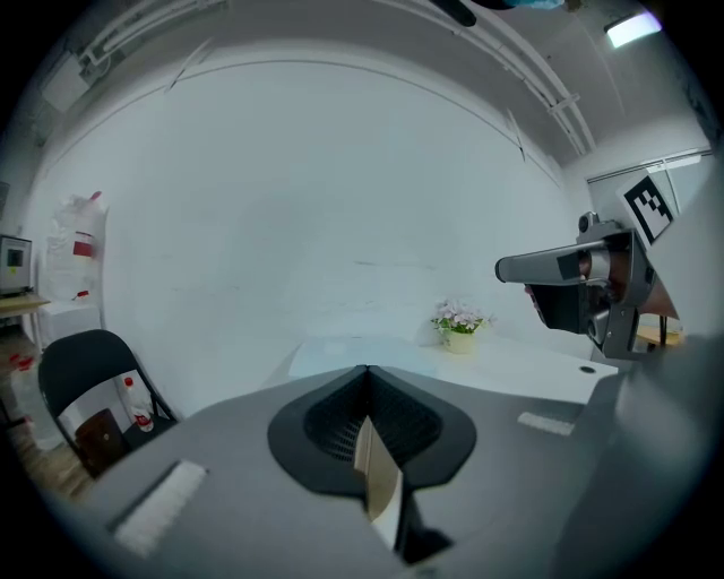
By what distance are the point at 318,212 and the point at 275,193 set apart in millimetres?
155

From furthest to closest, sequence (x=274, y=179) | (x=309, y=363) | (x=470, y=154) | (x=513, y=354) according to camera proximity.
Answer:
1. (x=470, y=154)
2. (x=513, y=354)
3. (x=274, y=179)
4. (x=309, y=363)

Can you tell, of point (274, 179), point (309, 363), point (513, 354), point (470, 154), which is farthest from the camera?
point (470, 154)

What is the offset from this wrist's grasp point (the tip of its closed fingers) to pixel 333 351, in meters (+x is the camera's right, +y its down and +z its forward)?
(-0.089, 0.108, 0.307)

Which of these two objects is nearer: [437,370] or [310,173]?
[437,370]

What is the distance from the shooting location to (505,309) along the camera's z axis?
0.754 metres

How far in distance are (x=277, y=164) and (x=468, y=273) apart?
0.851m

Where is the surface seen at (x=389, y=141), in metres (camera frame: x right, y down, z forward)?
(0.100, -0.590, 0.562)

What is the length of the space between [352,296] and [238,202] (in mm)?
488

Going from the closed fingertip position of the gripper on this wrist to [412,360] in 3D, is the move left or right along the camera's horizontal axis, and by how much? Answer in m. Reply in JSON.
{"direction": "right", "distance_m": 0.106}

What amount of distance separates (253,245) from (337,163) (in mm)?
397

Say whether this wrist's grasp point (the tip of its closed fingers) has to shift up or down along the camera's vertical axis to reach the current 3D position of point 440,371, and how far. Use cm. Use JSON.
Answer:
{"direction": "down", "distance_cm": 19.2}

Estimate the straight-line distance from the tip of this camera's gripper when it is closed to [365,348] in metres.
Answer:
0.356

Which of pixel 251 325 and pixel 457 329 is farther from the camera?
pixel 457 329

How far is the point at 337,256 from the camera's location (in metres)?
0.534

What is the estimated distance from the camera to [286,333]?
0.500m

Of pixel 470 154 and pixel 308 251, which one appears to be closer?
pixel 308 251

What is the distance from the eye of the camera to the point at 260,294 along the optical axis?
1.563 ft

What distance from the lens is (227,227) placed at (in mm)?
439

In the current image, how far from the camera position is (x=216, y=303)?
43.8cm

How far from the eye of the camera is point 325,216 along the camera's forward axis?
1.700 ft

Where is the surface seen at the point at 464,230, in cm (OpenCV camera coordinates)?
(43.4, -25.3, 66.4)

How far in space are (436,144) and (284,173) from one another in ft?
2.222

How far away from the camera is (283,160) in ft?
1.540

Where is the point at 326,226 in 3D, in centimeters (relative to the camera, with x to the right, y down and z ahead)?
(-12.3, -19.6, 52.0)

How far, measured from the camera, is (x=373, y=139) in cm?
54.6

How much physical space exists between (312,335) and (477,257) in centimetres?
75.9
